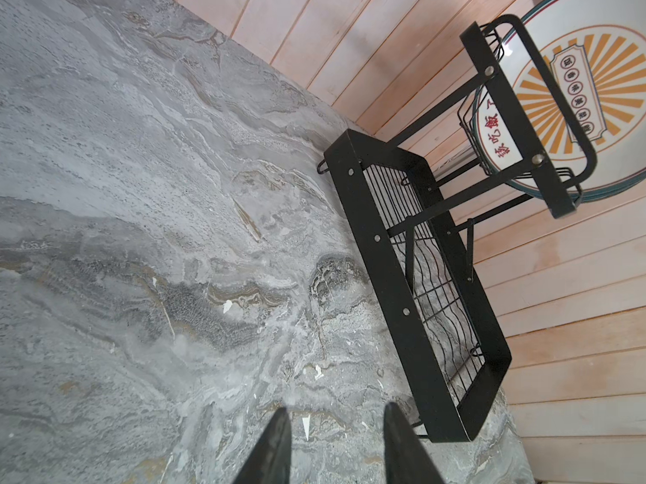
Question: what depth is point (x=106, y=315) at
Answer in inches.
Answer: 8.3 inches

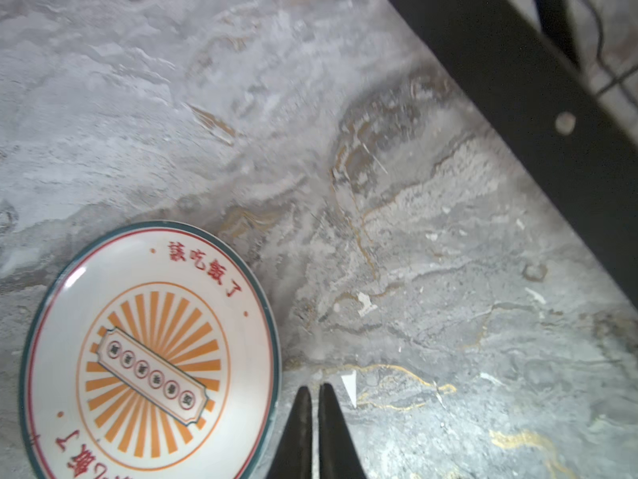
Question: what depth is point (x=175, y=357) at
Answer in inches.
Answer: 7.1 inches

